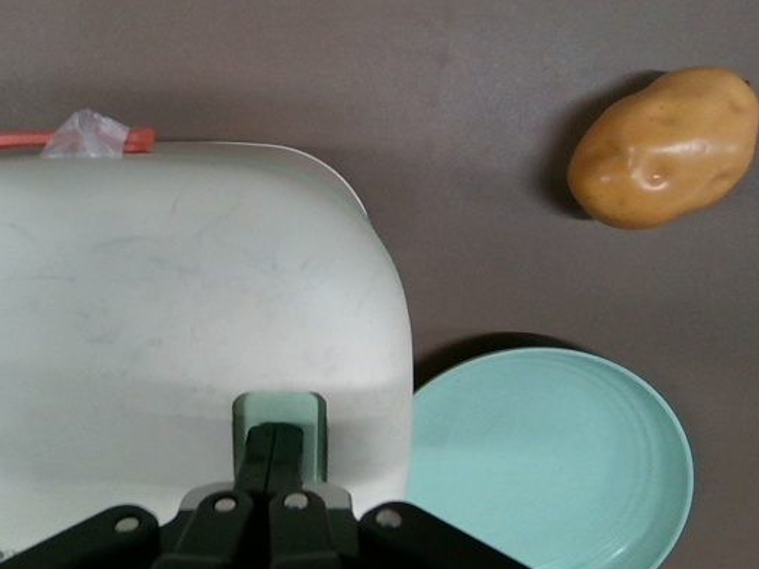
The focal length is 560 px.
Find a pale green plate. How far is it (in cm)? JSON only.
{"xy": [549, 453], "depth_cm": 35.4}
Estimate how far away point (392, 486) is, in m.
0.17
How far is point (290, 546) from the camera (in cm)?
9.3
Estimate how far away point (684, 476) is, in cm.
33.3
